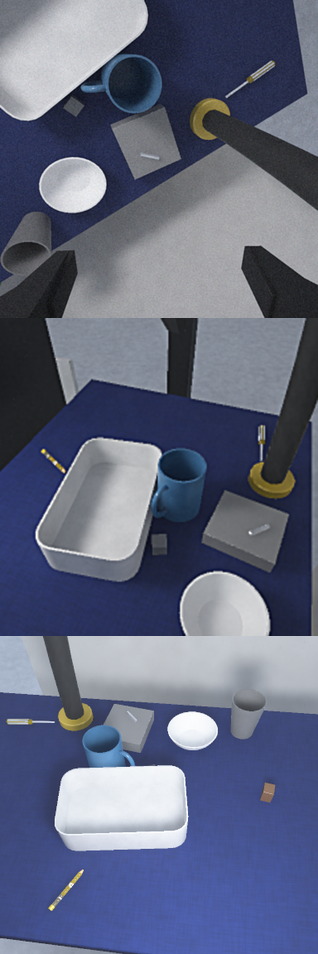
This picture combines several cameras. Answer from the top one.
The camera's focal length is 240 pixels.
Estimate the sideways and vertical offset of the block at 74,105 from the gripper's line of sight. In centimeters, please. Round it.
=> left by 14 centimeters, up by 4 centimeters
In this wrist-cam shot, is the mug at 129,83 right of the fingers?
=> no
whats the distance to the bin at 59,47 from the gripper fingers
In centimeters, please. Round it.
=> approx. 40 centimeters
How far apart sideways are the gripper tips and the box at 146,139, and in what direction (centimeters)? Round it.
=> left by 1 centimeter
